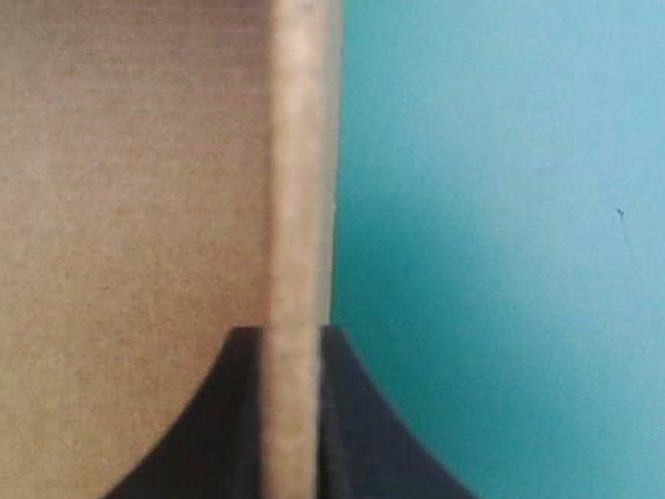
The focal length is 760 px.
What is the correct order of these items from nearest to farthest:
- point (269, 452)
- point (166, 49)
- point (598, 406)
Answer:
point (269, 452), point (166, 49), point (598, 406)

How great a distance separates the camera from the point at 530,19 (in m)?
0.300

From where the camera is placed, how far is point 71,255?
0.173 m

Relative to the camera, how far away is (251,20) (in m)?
0.164

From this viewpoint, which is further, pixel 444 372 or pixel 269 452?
pixel 444 372

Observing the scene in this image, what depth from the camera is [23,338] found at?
17.7cm

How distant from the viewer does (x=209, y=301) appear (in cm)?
17.5

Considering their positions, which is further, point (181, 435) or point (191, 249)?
point (191, 249)

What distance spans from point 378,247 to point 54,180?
0.158 meters

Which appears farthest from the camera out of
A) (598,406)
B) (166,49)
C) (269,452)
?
(598,406)

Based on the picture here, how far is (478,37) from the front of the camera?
30.4 centimetres

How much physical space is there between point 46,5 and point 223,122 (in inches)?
1.87

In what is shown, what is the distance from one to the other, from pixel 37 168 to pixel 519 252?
184mm

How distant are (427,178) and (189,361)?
0.154 meters

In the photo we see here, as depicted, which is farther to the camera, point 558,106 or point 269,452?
point 558,106

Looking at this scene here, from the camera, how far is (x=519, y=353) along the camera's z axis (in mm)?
287

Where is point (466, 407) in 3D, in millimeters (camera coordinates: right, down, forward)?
(48, 57, 289)

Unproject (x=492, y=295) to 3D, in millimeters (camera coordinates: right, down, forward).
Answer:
(59, 17, 292)

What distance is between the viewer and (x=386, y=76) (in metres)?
0.312

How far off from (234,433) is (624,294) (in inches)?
8.83

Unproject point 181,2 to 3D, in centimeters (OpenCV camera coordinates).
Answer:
(-3.3, -5.5, 16.2)

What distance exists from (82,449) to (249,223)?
6.8cm

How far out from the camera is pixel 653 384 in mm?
275
